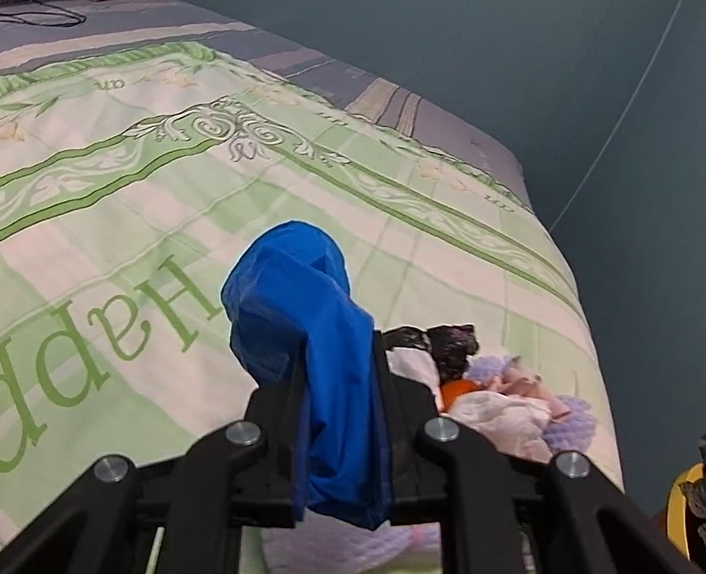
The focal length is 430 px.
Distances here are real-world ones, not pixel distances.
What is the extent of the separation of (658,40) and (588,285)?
3.611 ft

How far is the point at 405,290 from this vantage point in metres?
0.456

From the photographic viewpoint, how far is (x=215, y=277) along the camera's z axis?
34.8cm

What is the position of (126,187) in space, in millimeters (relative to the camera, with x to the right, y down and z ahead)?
(-233, -98, 388)

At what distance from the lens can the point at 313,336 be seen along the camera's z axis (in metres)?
0.106

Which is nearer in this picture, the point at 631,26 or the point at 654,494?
the point at 654,494

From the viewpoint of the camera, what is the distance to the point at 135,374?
0.248 metres

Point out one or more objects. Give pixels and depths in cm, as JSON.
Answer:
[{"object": "crumpled blue plastic bag", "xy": [295, 299], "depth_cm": 11.6}, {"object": "green quilt", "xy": [57, 224], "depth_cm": 30.3}]

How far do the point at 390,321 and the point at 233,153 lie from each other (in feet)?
1.008

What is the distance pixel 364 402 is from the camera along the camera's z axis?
0.103m

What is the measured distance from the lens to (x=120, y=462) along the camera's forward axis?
0.214 ft

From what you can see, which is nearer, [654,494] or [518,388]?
[518,388]

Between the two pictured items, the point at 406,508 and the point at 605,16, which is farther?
the point at 605,16

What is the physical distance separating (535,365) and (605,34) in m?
1.603

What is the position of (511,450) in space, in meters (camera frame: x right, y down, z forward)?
(0.102, 0.107, 0.250)

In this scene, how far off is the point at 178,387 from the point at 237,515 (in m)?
0.217

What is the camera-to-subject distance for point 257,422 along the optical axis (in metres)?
0.082

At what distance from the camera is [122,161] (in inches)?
16.37
